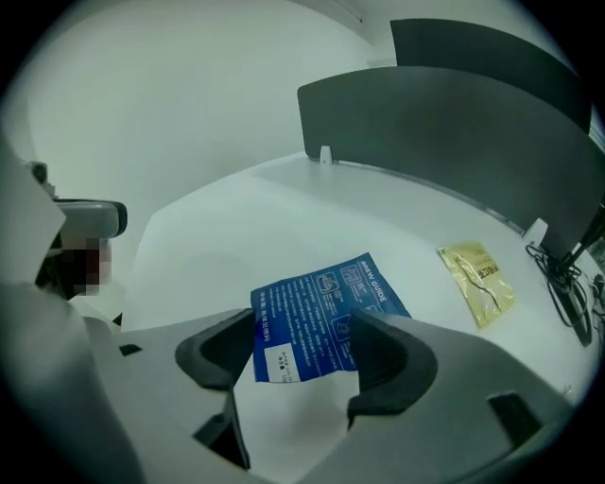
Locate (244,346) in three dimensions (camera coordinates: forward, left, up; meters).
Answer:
(0.069, 0.033, -0.063)

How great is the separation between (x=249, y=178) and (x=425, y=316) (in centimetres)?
51.6

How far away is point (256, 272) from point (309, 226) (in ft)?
0.315

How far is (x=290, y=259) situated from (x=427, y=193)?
1.032 feet

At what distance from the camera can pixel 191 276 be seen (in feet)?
0.528

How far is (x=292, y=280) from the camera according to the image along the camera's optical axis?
136mm

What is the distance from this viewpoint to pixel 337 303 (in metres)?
0.111

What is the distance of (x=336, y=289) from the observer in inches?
4.78

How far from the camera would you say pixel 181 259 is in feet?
0.620

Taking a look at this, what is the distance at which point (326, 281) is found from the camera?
13.0cm

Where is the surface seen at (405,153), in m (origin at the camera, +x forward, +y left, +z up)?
(0.252, -0.236, 0.194)

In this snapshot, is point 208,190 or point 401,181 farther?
point 208,190

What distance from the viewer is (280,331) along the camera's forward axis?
0.101m

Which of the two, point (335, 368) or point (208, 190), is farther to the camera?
point (208, 190)

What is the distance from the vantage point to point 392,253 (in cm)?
14.6

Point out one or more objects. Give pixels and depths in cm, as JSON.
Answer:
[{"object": "blue leaflet", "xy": [321, 318], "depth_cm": 10.5}]

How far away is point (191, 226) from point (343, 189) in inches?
13.02

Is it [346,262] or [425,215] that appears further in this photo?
[425,215]
